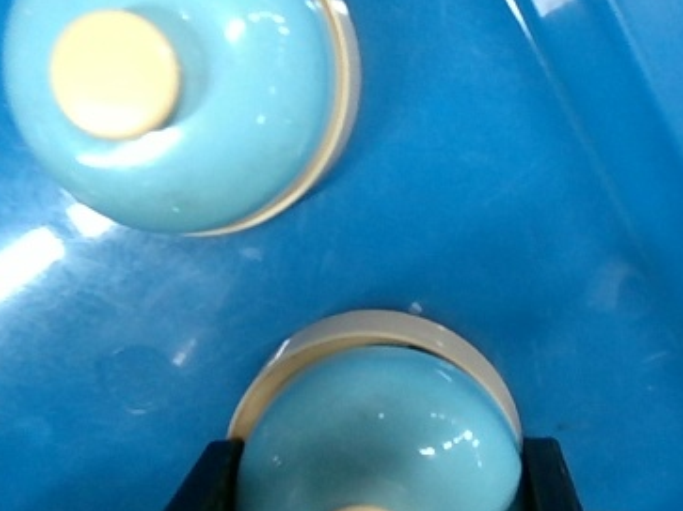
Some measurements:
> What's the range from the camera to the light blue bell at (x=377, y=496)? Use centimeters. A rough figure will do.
13 centimeters
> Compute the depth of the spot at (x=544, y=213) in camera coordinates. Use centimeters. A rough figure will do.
15 centimeters
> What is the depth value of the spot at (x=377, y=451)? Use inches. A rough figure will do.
5 inches
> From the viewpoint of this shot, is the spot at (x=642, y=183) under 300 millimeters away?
yes
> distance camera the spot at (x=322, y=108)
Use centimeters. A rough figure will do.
13 centimeters
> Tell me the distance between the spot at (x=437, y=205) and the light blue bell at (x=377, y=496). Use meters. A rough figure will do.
0.06 meters
